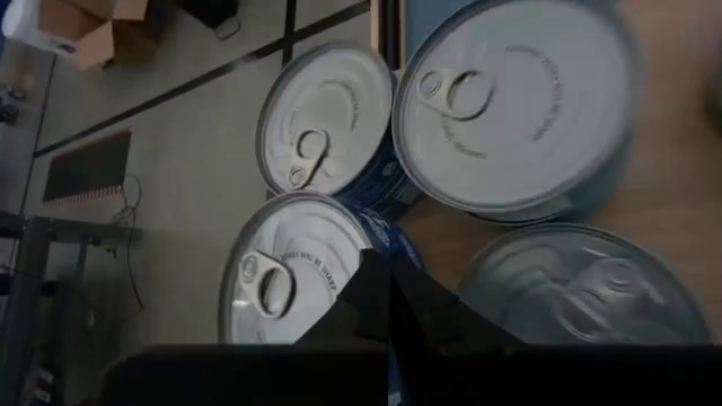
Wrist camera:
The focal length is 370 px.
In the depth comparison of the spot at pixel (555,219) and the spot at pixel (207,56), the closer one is the spot at pixel (555,219).
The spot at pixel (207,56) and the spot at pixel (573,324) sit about two hundred sixty-eight centimetres from each other.
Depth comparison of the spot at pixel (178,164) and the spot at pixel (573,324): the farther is the spot at pixel (178,164).
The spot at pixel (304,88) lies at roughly nineteen centimetres from the camera.
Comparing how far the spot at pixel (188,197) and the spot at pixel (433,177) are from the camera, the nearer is the spot at pixel (433,177).
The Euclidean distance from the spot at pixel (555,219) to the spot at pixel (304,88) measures fourteen centimetres.
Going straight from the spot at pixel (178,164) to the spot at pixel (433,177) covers two hundred forty-four centimetres.
